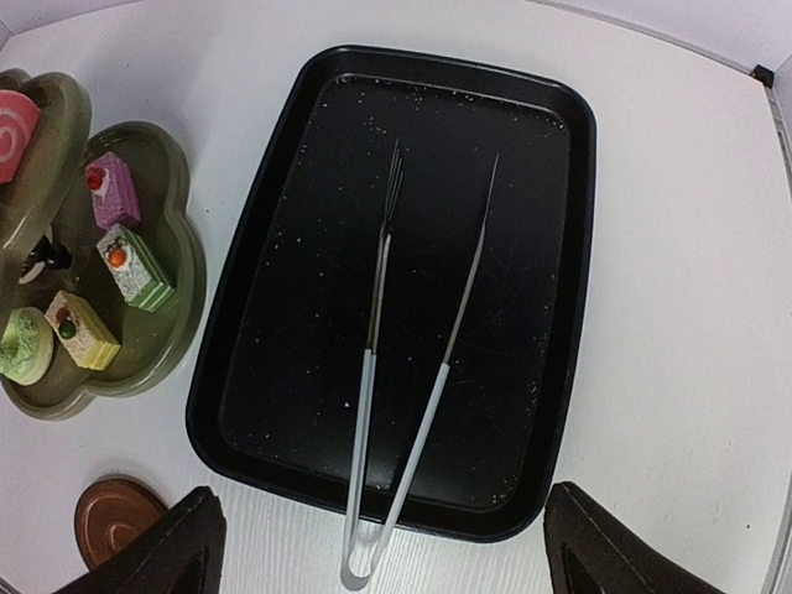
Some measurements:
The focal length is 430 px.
[request] If the black tray at <274, 395> were nudged toward the picture's centre line, which way would it travel, right or left?
[reply] right
[request] Should someone behind the camera, looking the same way, grab the black tray at <274, 395> with their right or left hand if they want to reach across their body?
[reply] right
[request] Would pulling the brown coaster at <116, 510> to the left bring it closer to the centre of the photo?
[reply] no
